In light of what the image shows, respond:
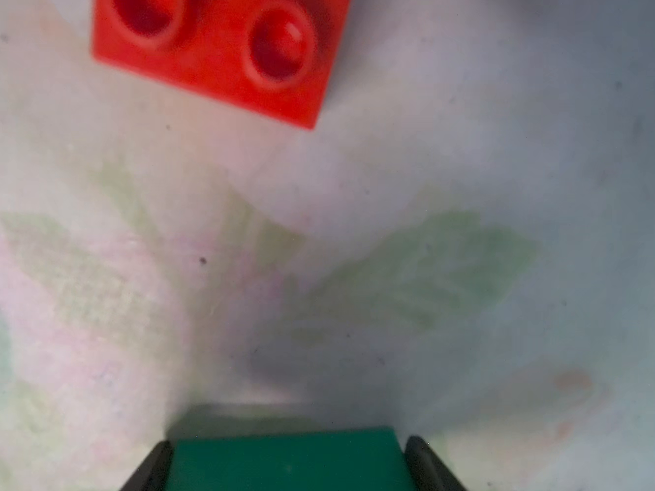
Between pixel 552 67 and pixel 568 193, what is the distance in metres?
0.026

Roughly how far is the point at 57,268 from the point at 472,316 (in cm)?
10.2

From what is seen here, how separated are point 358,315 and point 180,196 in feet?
0.165

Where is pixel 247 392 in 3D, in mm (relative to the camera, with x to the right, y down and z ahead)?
(-22, 38, 87)

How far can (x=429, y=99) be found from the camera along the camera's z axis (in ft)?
0.235

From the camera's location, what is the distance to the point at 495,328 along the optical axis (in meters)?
0.095

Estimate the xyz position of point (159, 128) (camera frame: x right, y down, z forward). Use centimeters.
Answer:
(-3.3, -2.1, 6.2)

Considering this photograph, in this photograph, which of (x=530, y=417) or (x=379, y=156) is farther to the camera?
(x=530, y=417)

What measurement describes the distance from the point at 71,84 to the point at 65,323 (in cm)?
5.0

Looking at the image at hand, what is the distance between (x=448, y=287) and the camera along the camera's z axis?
0.088m

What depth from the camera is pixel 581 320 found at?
100mm

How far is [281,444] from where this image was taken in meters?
0.090

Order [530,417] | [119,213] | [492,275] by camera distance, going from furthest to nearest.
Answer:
[530,417] > [492,275] > [119,213]

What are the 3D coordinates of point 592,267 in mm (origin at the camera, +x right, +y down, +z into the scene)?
(65, 5, 94)

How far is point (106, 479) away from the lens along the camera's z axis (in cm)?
8.8

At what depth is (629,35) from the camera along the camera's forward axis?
7.6 centimetres

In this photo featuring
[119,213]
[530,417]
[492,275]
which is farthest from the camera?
[530,417]

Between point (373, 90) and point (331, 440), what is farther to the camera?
point (331, 440)

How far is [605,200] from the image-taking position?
0.289 ft

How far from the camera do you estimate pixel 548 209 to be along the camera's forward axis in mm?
86

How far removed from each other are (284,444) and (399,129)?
8.1 centimetres

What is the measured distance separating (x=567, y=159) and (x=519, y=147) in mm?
12
